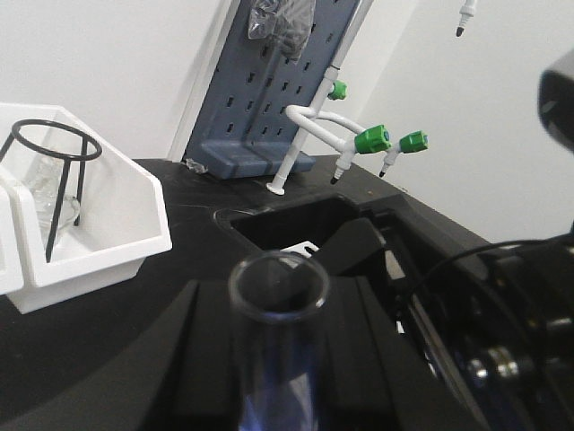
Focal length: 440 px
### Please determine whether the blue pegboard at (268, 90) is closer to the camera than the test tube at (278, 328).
No

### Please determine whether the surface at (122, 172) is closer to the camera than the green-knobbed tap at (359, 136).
Yes

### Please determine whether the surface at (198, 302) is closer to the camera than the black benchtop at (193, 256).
Yes

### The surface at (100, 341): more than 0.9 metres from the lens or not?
No

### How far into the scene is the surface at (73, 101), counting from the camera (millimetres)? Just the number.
649

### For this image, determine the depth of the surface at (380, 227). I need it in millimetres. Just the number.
264

